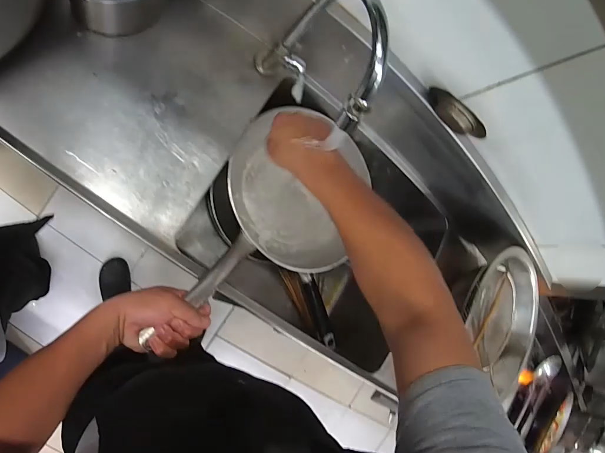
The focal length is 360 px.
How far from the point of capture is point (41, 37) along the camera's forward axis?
0.382 m

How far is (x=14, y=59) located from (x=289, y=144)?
428 mm

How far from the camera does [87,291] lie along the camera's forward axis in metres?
1.105

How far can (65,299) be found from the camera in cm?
105.4

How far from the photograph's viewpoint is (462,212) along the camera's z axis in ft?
2.393

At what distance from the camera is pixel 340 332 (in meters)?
1.074

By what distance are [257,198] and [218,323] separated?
2.738ft

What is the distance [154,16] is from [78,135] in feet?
0.763

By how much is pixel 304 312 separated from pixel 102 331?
1.673 feet

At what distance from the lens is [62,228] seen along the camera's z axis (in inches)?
43.11

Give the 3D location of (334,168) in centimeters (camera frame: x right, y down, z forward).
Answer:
(3.8, -6.6, 41.7)

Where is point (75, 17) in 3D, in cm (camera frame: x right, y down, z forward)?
(-33.1, -33.9, 41.4)

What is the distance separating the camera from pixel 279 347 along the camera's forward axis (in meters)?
1.479

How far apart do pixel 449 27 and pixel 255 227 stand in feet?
1.478

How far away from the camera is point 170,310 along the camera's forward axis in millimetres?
406

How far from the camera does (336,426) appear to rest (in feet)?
4.708

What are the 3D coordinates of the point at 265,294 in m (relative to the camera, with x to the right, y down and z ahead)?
(-0.082, 0.157, 0.822)

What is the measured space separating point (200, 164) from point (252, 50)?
0.223 meters
